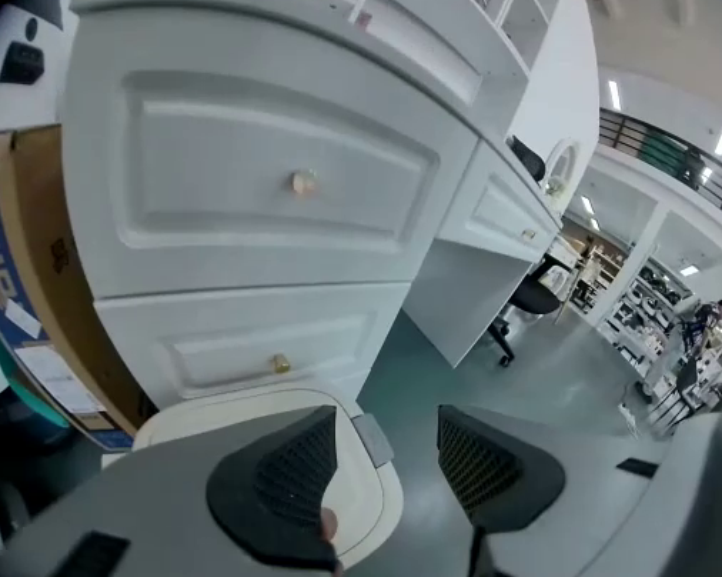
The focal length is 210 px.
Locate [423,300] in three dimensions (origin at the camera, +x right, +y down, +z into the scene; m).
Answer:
(0.329, 0.064, 1.111)

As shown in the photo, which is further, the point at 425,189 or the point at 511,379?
the point at 511,379

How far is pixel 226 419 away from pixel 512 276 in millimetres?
912

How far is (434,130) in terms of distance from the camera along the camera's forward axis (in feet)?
0.623

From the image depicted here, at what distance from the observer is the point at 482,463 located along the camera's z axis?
0.053 m

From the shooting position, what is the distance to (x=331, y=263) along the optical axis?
0.788ft

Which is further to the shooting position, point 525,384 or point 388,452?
point 525,384

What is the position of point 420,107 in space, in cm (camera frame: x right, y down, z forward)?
(5.1, -17.5, 16.9)

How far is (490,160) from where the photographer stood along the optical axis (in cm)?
24.6

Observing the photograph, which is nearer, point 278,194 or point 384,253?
point 278,194

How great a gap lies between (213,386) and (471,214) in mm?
457

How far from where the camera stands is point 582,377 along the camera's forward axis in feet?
3.923

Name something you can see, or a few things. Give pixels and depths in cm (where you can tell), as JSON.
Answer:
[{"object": "white dresser", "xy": [288, 190], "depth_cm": 17.4}, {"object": "cardboard box", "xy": [17, 276]}, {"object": "grey latch", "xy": [374, 440], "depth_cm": 22.4}, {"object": "cream trash bin", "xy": [358, 497], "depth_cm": 17.3}]

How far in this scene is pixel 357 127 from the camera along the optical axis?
0.536 ft

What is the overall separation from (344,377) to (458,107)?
47.1 centimetres

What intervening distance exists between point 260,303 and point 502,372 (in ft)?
4.302

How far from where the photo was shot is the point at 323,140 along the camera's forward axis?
16.0cm

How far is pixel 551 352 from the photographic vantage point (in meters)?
1.378
